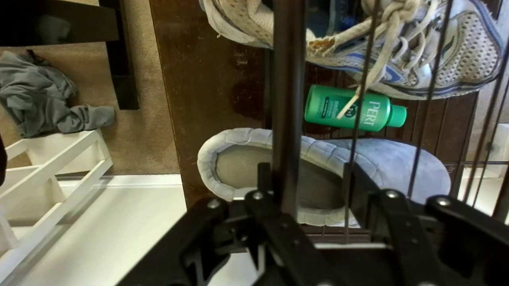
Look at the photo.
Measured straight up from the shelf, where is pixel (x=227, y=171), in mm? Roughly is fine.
about 181 millimetres
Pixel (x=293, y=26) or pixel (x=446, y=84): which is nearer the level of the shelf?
pixel (x=446, y=84)
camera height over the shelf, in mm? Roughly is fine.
about 446 millimetres
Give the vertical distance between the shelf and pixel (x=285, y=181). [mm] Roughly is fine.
about 315 millimetres
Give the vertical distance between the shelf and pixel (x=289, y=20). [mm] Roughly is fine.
about 316 millimetres
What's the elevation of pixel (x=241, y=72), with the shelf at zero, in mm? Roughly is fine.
about 0 millimetres
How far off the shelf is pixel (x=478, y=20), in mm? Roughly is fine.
about 191 millimetres
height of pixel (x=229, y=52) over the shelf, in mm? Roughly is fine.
about 0 millimetres
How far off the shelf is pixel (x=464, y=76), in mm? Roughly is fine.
about 192 millimetres
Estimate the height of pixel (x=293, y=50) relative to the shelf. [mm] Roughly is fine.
about 316 millimetres
